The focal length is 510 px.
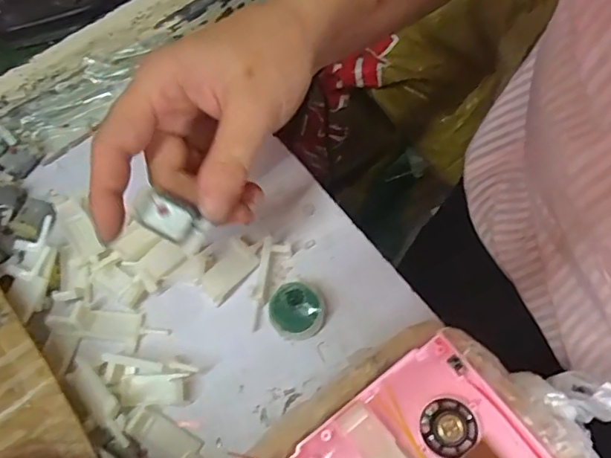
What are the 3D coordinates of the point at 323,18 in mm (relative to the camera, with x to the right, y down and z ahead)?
(9, -108, 260)

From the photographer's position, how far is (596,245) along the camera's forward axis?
0.243 meters

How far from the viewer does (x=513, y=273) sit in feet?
1.164

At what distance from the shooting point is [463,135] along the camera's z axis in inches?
24.31

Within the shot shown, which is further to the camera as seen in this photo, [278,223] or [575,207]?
[278,223]

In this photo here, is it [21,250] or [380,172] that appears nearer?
[21,250]

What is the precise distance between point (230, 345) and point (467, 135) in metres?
0.432

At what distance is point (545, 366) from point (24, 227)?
47.2 cm

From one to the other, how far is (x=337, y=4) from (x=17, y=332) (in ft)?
0.826

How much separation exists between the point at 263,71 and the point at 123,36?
22.3cm

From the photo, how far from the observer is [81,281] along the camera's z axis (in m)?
0.333

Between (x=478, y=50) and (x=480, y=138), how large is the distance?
0.293m

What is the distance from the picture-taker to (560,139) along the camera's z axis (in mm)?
242

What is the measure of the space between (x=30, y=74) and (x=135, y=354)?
0.768ft

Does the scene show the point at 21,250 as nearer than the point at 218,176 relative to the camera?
No

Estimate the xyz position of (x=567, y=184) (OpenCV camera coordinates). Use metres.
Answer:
(0.127, -0.022, 0.246)

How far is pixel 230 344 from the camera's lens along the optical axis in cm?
31.6

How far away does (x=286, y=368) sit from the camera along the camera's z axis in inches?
12.11

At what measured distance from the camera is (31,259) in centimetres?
32.1

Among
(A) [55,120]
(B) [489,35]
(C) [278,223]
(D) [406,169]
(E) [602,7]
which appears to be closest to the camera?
(E) [602,7]

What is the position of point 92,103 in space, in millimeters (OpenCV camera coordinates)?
(-162, -95, 384)

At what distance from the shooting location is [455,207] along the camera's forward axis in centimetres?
51.2

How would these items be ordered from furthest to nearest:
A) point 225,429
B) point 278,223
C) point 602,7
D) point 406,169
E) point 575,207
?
point 406,169, point 278,223, point 225,429, point 575,207, point 602,7
